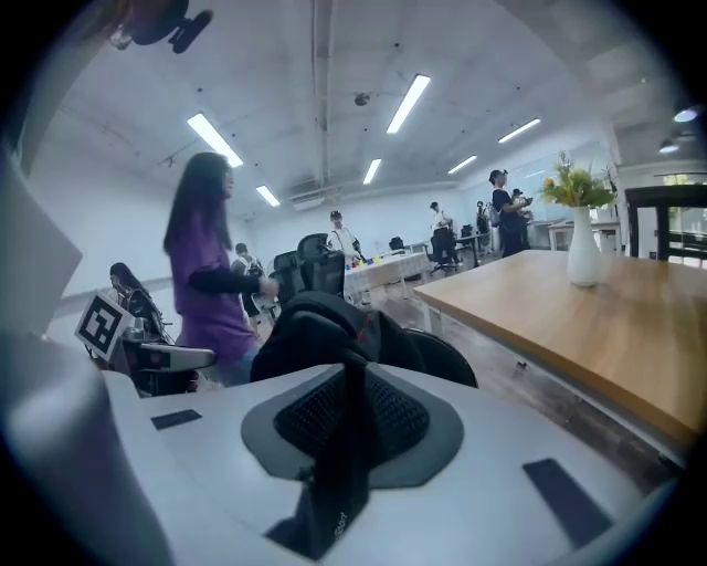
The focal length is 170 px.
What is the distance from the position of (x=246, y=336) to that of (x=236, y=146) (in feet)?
11.59

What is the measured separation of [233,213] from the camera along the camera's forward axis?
419.2 cm

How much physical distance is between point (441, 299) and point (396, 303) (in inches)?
88.49

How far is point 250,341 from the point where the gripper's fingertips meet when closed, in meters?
0.55

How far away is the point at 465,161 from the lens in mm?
3826

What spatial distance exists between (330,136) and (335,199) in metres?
2.12

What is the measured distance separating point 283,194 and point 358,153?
97.57 inches

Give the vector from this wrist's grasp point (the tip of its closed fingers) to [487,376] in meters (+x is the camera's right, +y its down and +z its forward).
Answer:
(0.977, 0.640, 0.823)

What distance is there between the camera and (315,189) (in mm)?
4522

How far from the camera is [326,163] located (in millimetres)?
3745

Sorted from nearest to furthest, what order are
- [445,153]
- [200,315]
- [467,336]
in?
[200,315] → [467,336] → [445,153]

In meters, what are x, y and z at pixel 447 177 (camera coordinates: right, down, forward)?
(3.498, -3.919, 5.203)

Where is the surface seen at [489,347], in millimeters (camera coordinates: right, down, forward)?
(1201, 588, 1189)

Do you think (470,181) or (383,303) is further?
(470,181)

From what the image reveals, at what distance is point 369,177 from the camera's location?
4.02m

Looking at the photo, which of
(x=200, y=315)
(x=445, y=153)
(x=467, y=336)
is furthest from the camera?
(x=445, y=153)

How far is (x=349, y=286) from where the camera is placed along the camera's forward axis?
1.78 meters

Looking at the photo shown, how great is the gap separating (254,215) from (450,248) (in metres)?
5.74

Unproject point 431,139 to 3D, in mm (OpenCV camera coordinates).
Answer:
(2206, -4092, 3703)

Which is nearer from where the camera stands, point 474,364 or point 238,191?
point 474,364

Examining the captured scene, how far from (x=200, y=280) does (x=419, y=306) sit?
2.37 meters

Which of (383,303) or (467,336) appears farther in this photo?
(383,303)

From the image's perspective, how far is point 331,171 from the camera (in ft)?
15.05

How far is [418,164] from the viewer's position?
16.662 feet

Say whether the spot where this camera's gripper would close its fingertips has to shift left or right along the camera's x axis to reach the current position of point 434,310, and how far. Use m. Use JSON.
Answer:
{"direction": "right", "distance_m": 0.312}

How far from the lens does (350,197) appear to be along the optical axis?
5.11 meters

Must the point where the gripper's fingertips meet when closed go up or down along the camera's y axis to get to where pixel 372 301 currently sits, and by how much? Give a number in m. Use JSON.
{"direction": "down", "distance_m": 0.322}
